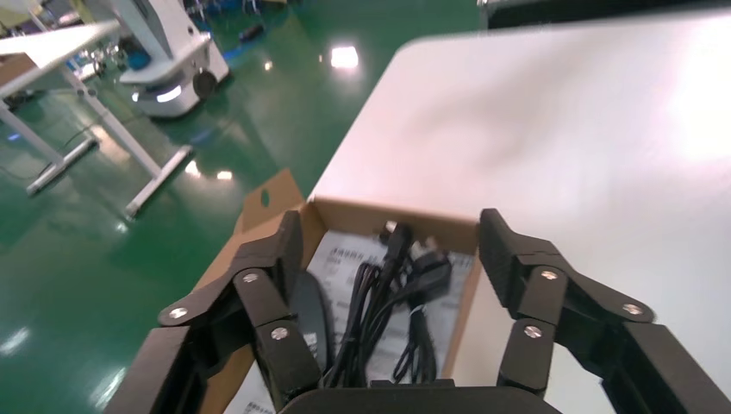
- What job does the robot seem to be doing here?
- Packing or unpacking a box
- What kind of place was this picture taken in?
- It looks like a lab or workshop with a shiny green floor and white tables.
- How far is the spot located at [310, 314] away from the point at [705, 155] (inches)? Format: JSON
- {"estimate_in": 15.9}
- Where along the depth axis is the point at [181, 78], counting from the camera (inches)? Format: JSON
- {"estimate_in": 84.8}
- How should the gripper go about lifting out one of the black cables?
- Grip it gently around its bundled middle and lift slowly so it doesn't snag on the other items.
